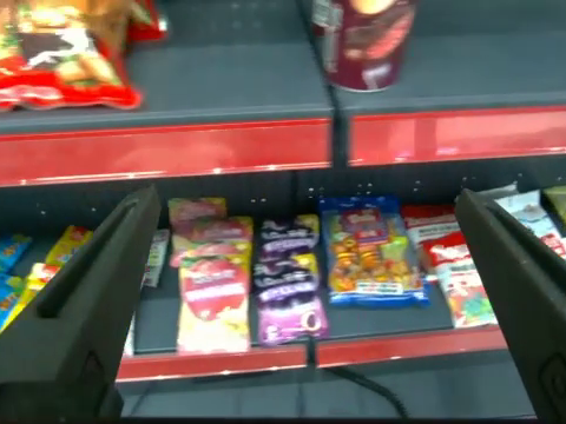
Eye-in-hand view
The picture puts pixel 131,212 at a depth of 11 centimeters.
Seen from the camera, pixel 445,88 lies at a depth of 33 centimeters.
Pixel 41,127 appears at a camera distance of 30 centimeters.
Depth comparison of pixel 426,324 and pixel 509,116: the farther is pixel 426,324.
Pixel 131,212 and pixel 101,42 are 28 centimeters apart.
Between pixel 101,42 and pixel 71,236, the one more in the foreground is pixel 101,42.
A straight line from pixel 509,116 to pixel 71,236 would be 74 centimeters long.
